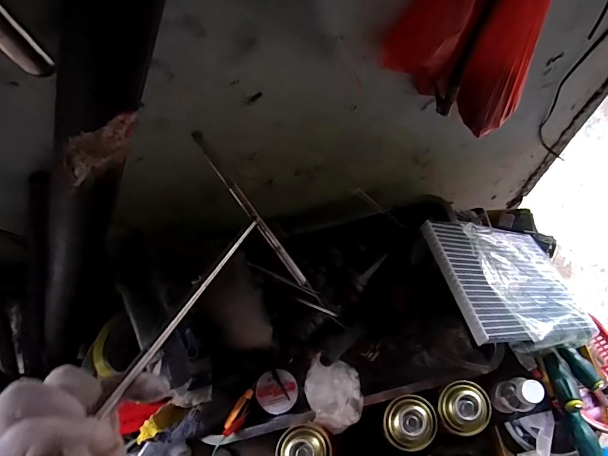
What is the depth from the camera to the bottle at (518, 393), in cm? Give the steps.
Edges: (491, 395), (545, 395)
Physical span across the view ~ 7.3 cm
Apparent span = 545 - 491 = 54 px
Focal length ~ 410 px
Depth = focal length * physical span / apparent span = 410 * 7.3 / 54 = 55.4 cm
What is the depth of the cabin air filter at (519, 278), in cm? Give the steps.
Edges: (422, 225), (597, 333)
Physical span across the view ~ 29.8 cm
Apparent span = sqrt((597 - 422)**2 + (333 - 225)**2) = 206 px
Depth = focal length * physical span / apparent span = 410 * 29.8 / 206 = 59.3 cm
